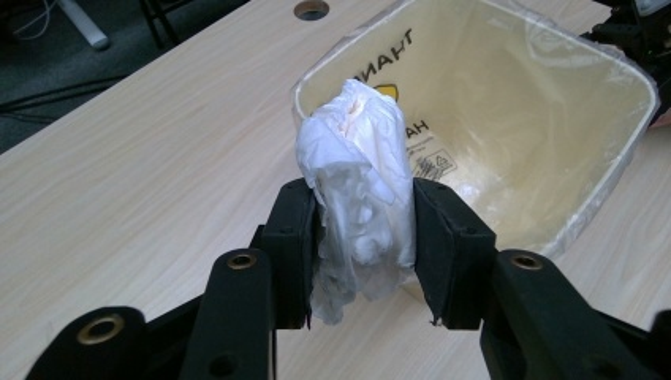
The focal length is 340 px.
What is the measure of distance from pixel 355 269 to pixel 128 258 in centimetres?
29.0

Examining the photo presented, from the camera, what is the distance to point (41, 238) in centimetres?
32.1

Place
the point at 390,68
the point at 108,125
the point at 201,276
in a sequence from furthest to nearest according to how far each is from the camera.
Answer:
the point at 108,125 > the point at 201,276 > the point at 390,68

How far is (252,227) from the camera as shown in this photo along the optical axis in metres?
0.32

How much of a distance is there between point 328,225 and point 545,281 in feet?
0.16

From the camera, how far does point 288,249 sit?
0.07m

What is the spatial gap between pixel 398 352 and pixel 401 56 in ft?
0.74

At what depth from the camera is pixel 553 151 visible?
256 millimetres

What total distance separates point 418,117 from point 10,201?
16.38 inches

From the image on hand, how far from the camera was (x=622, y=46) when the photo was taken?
337 millimetres

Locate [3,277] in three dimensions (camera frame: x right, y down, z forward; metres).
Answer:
(-0.295, 0.078, 0.304)

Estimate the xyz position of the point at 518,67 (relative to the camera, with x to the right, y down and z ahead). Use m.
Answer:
(0.130, -0.087, 0.243)

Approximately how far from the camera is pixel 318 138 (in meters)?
0.09

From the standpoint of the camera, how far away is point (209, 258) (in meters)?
0.30

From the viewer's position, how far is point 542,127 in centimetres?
25.6

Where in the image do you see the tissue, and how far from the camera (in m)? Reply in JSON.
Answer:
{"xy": [361, 181], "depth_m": 0.089}

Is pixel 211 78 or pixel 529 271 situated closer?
pixel 529 271

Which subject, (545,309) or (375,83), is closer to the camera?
(545,309)
